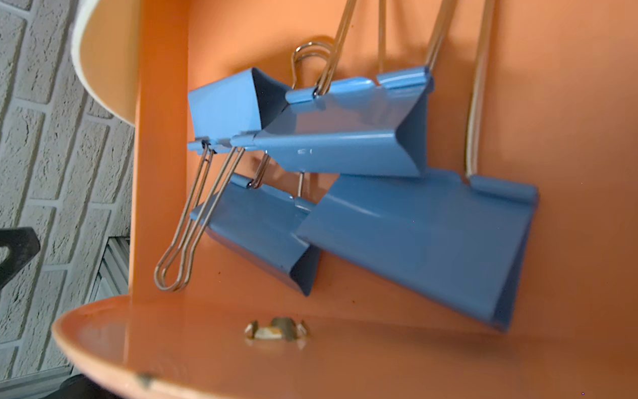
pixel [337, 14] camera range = 4.4 inches
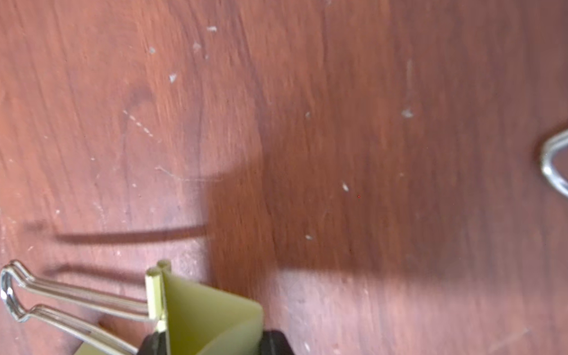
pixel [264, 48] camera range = 3.8 inches
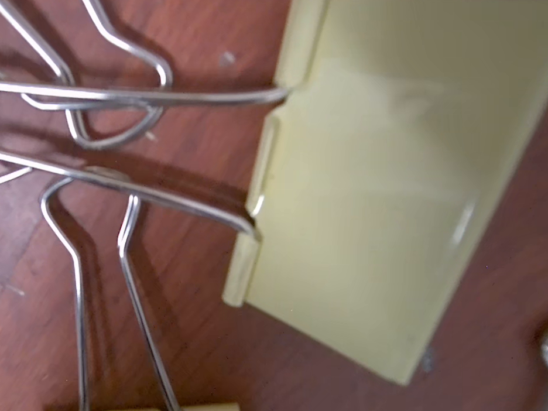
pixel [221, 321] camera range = 3.4 inches
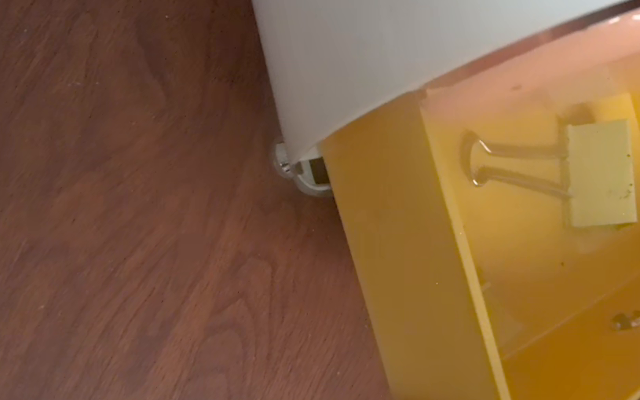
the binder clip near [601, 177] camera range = 9.4 inches
